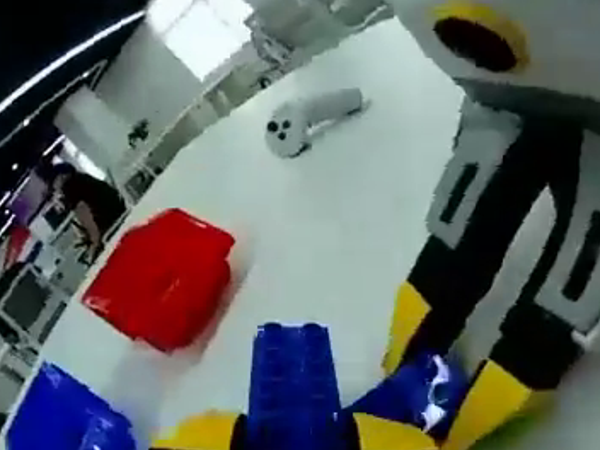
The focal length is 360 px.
Q: How far from point (363,403) is the blue block @ (294,398) in m? Roughly is fine.
A: 0.03 meters
Q: I want to know how far point (384,109) is from the white controller @ (309,121). (in m) Roughly is fine.
A: 0.10 meters
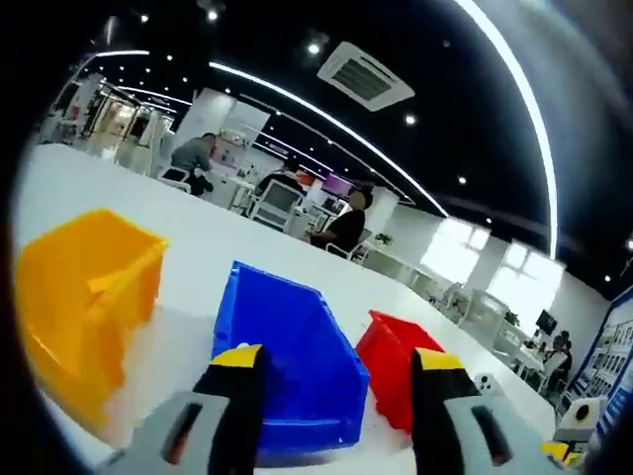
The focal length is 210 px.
Q: How far from the blue bin @ (297,361) is the red bin @ (396,356) in m? Roughly is fine.
A: 0.11 meters
Q: I want to know how far point (470,374) is from point (307,374). (in m) Roughly is fine.
A: 0.47 meters
